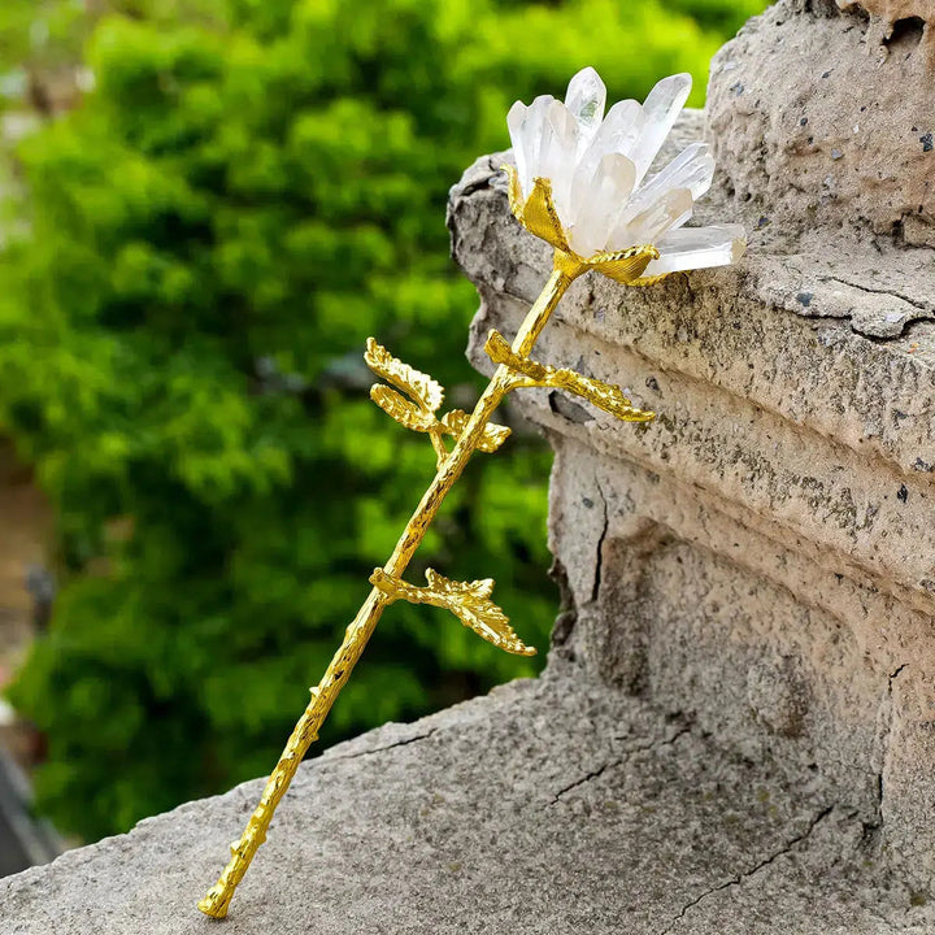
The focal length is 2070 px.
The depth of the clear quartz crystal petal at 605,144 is 44 centimeters.
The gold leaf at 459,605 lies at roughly 46 centimeters from the camera.
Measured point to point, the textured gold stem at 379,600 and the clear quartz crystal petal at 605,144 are 11 centimeters apart.
